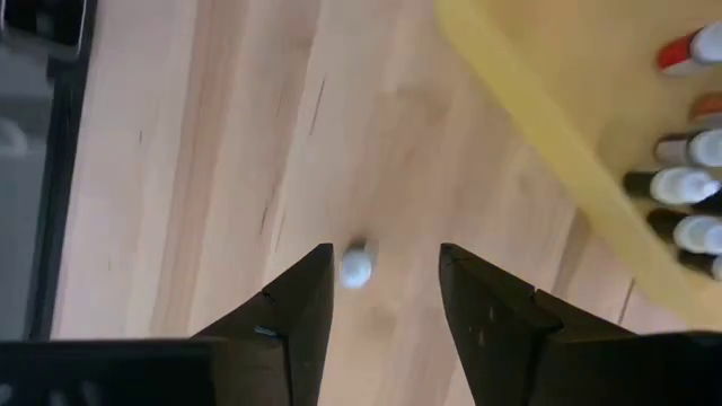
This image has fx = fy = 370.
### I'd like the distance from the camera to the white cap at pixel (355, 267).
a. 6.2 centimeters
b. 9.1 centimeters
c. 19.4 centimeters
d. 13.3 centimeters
c

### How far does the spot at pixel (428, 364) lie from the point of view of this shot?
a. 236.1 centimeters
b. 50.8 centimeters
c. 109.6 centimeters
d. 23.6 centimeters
d

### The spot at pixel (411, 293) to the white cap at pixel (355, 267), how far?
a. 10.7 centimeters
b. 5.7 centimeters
b

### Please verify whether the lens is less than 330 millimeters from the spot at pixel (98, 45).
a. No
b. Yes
b

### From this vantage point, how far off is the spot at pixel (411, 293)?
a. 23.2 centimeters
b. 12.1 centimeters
a

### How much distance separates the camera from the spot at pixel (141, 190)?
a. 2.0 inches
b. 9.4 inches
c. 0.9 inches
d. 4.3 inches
b

